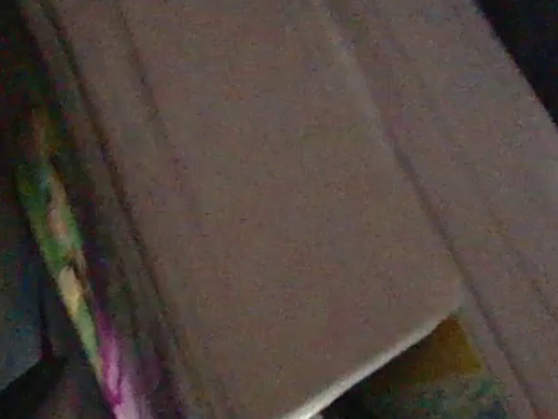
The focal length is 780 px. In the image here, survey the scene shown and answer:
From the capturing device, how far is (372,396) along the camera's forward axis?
4.40 inches

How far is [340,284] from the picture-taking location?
10.1 centimetres

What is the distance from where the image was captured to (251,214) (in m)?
0.10

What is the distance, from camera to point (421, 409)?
0.10m

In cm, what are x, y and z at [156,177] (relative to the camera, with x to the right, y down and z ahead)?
(-1.7, -0.4, 10.5)

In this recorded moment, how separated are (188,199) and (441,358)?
0.04 metres

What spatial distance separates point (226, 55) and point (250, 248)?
0.03 m

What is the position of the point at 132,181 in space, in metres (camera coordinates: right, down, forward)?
(-0.020, -0.004, 0.105)

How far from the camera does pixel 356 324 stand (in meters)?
0.10

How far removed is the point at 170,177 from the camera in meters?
0.10

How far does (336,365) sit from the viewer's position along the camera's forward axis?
0.10 meters

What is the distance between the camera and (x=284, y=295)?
0.330ft

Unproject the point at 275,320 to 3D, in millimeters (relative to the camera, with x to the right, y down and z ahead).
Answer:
(-1, 14, 100)

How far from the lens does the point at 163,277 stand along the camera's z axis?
0.332 ft

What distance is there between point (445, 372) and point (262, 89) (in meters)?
0.04
